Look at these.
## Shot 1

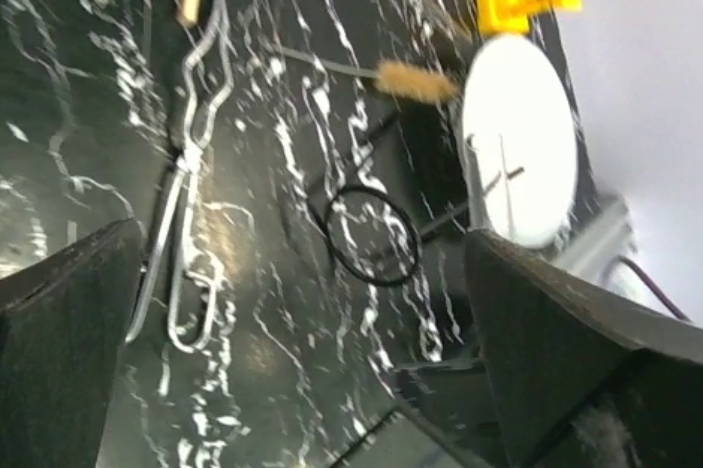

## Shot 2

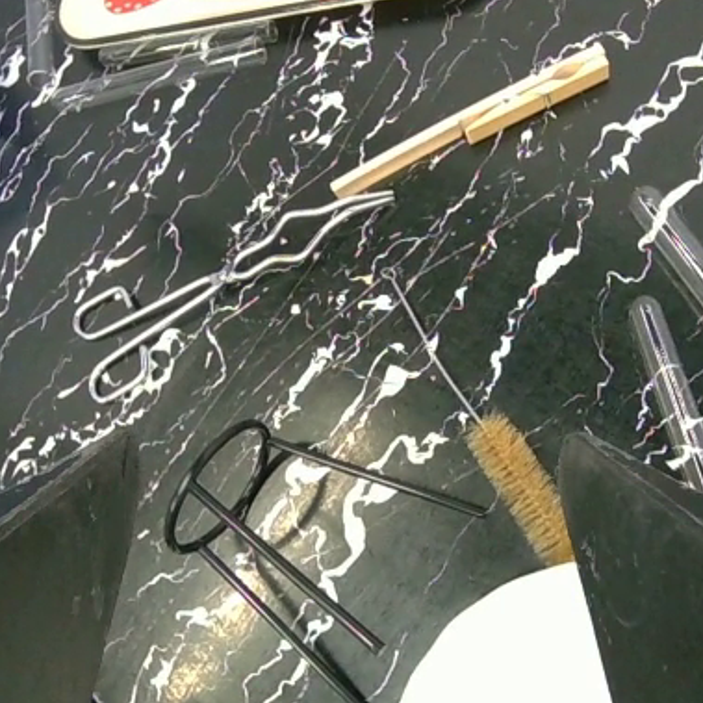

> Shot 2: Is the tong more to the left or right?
left
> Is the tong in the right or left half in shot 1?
left
